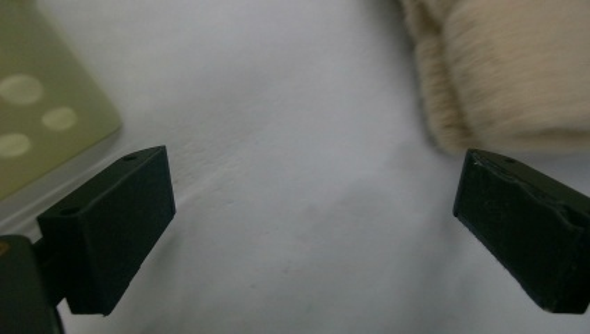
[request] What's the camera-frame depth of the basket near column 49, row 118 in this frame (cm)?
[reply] roughly 9.6 centimeters
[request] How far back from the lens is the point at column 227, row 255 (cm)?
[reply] roughly 10.6 centimeters
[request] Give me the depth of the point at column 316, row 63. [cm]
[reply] roughly 14.4 centimeters
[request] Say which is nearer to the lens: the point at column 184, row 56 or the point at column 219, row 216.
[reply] the point at column 219, row 216
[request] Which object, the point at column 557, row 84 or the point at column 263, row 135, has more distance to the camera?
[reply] the point at column 263, row 135
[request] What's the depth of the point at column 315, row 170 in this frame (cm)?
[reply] roughly 12.1 centimeters
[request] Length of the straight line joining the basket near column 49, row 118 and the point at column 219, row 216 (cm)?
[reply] roughly 6.3 centimeters
